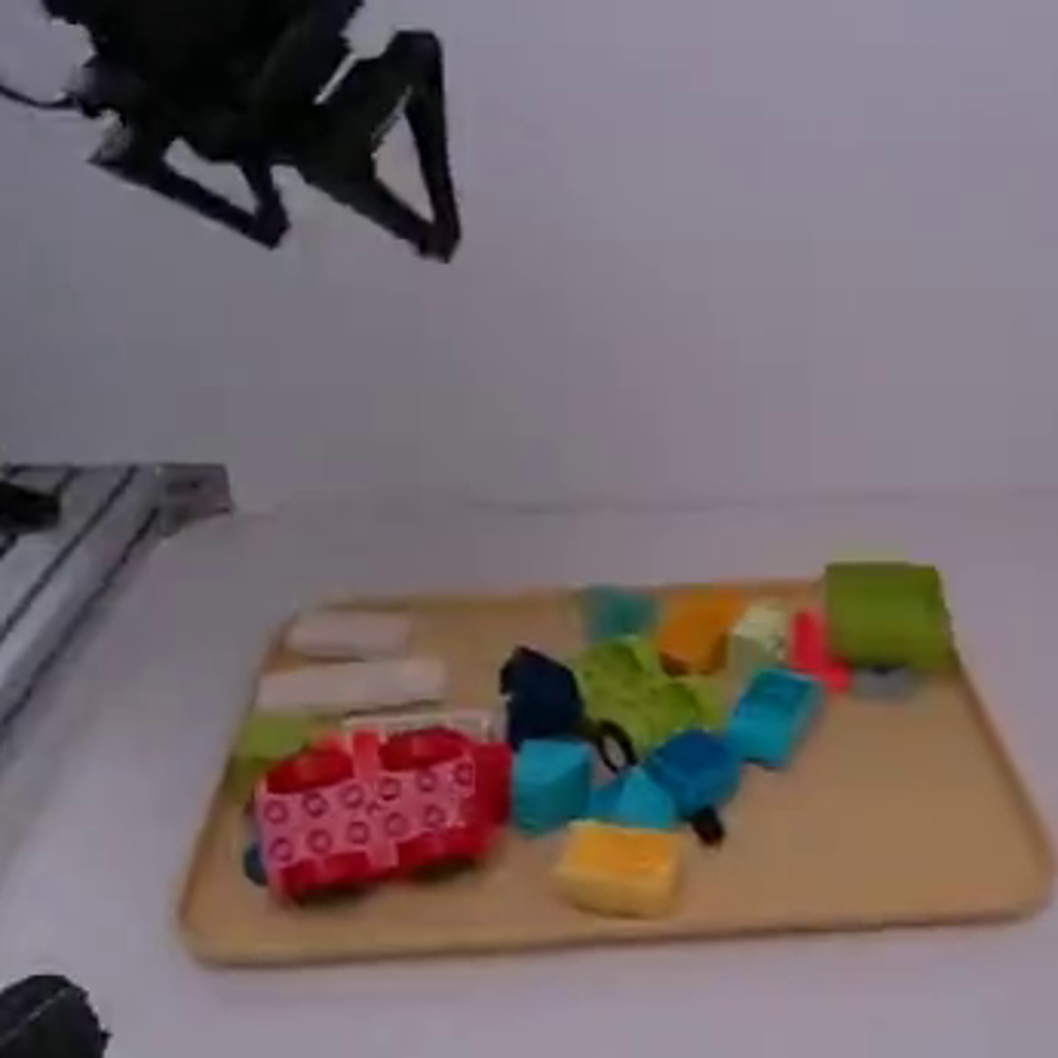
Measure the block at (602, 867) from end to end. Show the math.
Physical size ≈ 5.0 cm
Edge pixels: (560, 861), (678, 880)
Apparent size = √((678 - 560)² + (880 - 861)²) = 120 px
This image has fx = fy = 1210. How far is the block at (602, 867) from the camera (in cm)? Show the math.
Distance = focal length × physical size / apparent size = 1210 × 5.0 / 120 = 50.4 cm
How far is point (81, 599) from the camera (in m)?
0.693
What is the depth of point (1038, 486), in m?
0.848
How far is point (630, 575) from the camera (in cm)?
75.7
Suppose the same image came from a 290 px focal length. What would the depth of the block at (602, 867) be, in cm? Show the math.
Distance = focal length × physical size / apparent size = 290 × 5.0 / 120 = 12.1 cm
